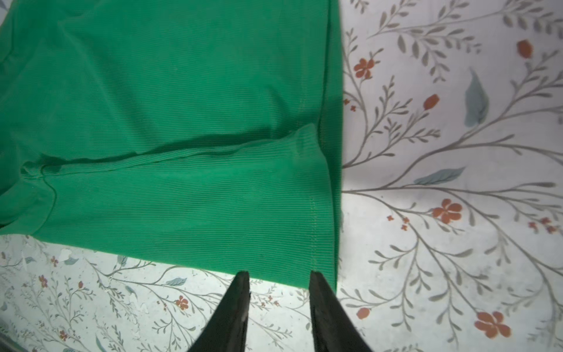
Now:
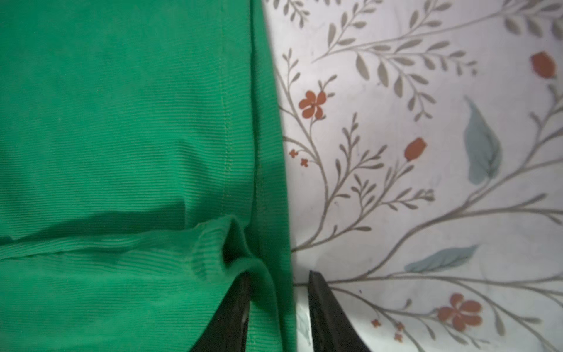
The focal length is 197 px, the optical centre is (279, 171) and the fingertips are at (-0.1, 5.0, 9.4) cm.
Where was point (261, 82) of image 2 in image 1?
[332, 46]
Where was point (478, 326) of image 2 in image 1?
[458, 220]
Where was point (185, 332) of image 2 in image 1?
[264, 217]
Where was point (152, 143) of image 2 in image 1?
[246, 87]
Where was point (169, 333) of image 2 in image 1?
[252, 218]
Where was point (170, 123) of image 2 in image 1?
[262, 72]
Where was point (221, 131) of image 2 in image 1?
[299, 78]
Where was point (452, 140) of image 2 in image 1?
[457, 97]
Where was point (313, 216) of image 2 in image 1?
[355, 145]
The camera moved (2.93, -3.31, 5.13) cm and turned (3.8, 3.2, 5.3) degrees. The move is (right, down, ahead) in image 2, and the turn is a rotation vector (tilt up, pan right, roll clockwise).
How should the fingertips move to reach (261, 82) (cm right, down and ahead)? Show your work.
Same point in image 1: (332, 46)
Lens distortion: small
Corrected for the turn = (332, 46) rotated by (-3.8, -3.2, -5.3) degrees = (308, 61)
Disparity in x = 308 - 261 = 47 px
Pixels from centre = 308 - 279 = 29 px
Depth = (focal length * move right - pixels from centre * move ahead) / disparity = (197 * 2.93 - 29 * 5.13) / 47 = (577.21 - 148.77) / 47 = 428.44 / 47 = 9.1 cm
Right of the camera: about -0.8 cm
Down from the camera: about -3.9 cm
Offset = (right, down, depth) - fingertips = (-0.8, -3.9, 9.1) - (-0.1, 5.0, 9.4) = (-0.7, -8.9, -0.3) cm
Would the fingertips close on that exact spot? no
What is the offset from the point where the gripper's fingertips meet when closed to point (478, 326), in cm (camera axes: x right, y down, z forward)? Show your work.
Same point in image 1: (458, 220)
Lens distortion: small
Corrected for the turn = (458, 220) rotated by (-3.8, -3.2, -5.3) degrees = (446, 216)
Disparity in y = 216 - 326 = -110 px
Pixels from centre = 216 - 171 = 45 px
Depth = (focal length * move down - pixels from centre * move ahead) / disparity = (197 * (-3.31) - 45 * 5.13) / (-110) = (-652.07 - 230.85) / (-110) = -882.92 / (-110) = 8.0 cm
Right of the camera: about 8.1 cm
Down from the camera: about 6.0 cm
Offset = (right, down, depth) - fingertips = (8.1, 6.0, 8.0) - (-0.1, 5.0, 9.4) = (8.2, 1.0, -1.4) cm
Would the fingertips close on that exact spot? no
